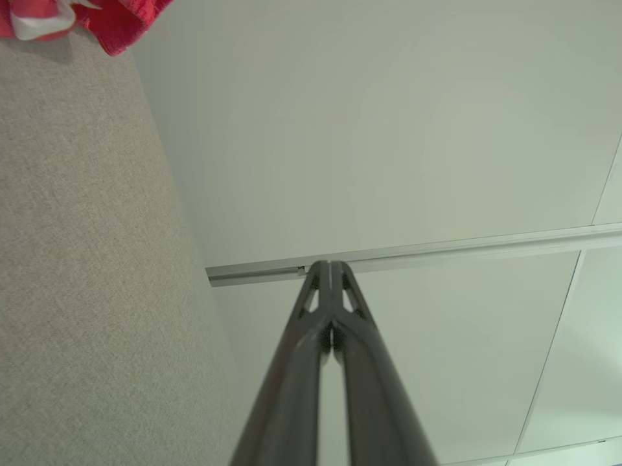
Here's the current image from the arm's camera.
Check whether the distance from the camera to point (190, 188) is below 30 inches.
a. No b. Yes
b

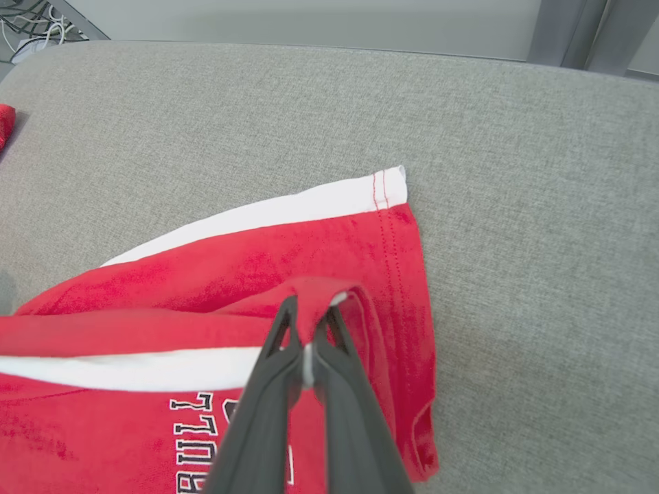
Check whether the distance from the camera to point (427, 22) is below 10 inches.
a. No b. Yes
a

